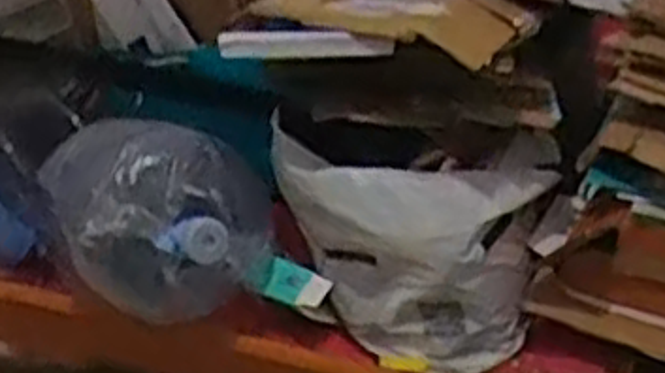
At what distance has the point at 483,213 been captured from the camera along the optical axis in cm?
139.6

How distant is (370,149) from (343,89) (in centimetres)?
8.5

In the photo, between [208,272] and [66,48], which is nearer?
[208,272]

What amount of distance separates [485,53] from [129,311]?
56.2 centimetres

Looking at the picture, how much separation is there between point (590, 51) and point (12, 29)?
0.974 m

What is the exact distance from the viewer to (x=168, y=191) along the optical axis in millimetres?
1425

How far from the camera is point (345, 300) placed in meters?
1.481

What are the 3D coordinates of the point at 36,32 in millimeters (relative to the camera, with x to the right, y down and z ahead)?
(-492, -256, 1910)

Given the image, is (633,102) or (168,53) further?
(168,53)

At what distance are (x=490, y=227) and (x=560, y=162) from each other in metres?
0.139

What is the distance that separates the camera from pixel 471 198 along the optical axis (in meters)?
1.395

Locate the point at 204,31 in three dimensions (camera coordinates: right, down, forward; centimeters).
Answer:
(-19.6, -23.8, 176.4)

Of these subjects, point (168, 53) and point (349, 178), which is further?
point (168, 53)

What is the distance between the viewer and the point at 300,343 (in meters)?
1.457

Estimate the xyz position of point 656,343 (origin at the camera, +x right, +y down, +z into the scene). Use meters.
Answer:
(0.382, 0.185, 1.368)

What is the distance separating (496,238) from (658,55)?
290 mm

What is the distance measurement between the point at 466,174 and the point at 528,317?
0.618 ft

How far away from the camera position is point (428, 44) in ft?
4.241

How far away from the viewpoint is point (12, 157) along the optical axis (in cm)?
167.5

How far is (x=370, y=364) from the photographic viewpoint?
4.745 ft

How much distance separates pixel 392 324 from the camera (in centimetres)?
144.7
